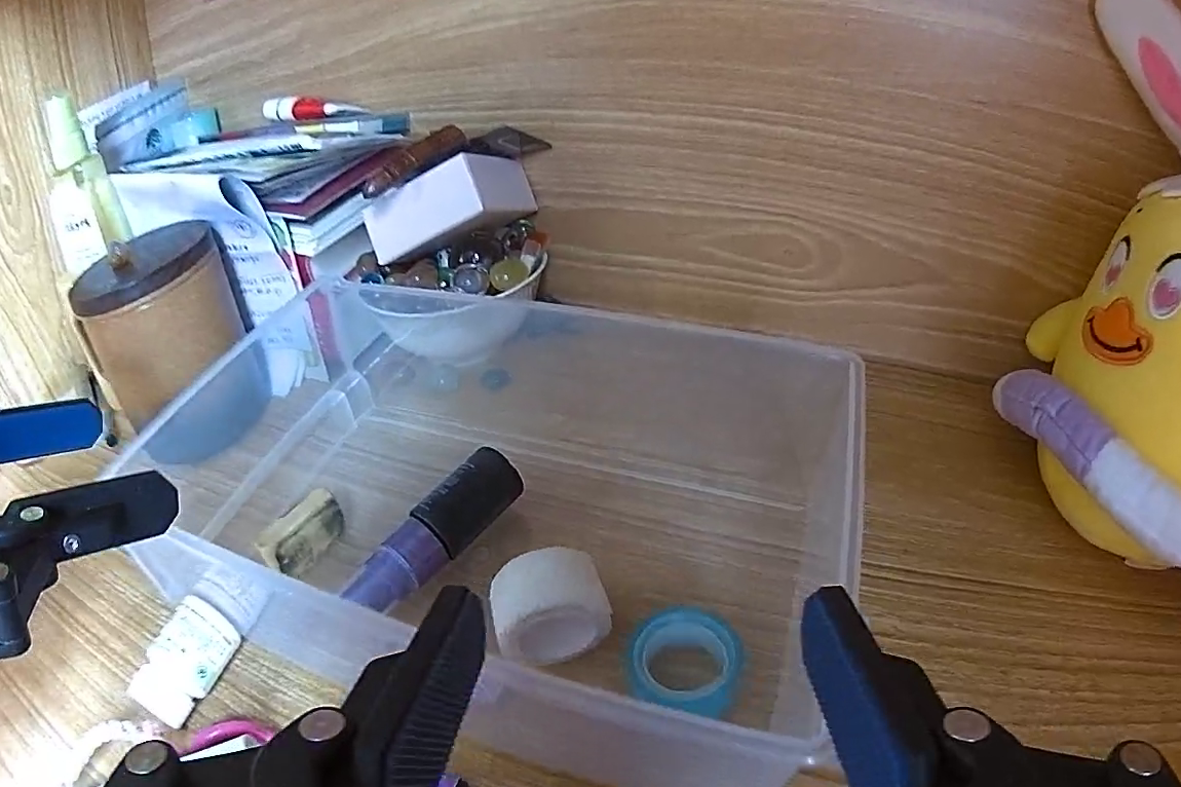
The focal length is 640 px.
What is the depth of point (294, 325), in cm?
26.7
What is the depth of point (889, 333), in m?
0.349
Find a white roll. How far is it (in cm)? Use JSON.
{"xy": [550, 607], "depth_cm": 19.4}
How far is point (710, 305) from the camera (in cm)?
37.1
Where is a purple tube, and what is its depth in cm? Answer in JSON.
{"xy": [483, 487], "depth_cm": 24.4}
